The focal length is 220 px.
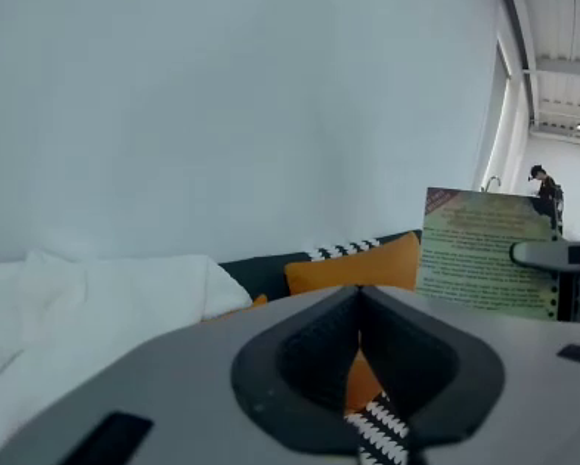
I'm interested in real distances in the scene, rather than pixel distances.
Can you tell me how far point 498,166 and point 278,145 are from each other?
3.299m

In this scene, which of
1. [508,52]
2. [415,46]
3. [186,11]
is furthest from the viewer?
[508,52]

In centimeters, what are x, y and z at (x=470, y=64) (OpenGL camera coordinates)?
(97.1, 91.9, -73.3)

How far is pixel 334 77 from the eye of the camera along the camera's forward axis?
46.4 centimetres

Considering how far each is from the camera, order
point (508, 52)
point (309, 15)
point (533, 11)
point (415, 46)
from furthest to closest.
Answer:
point (508, 52), point (533, 11), point (415, 46), point (309, 15)

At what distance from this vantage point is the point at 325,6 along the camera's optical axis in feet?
1.187

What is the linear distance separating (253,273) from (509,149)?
364.8cm

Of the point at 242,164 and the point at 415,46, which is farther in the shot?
the point at 415,46

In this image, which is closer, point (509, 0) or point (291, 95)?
point (291, 95)

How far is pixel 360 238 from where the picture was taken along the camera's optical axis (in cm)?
75.8

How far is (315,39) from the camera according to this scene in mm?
396

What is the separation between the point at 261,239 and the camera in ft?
1.851

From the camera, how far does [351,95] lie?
0.510 m

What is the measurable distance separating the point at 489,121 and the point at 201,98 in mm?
2819

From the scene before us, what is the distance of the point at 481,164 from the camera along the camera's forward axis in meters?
1.850

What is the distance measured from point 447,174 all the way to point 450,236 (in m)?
1.068

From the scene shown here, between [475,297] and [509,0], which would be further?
[509,0]

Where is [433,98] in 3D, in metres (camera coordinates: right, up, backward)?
(0.580, 0.550, -0.679)

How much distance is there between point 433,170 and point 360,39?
70.5 cm

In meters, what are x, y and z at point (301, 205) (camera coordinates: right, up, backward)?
(0.029, 0.068, -0.584)

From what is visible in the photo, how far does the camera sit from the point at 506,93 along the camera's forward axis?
168.4 centimetres

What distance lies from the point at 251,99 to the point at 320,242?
43.1 cm

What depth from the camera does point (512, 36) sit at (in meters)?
0.955
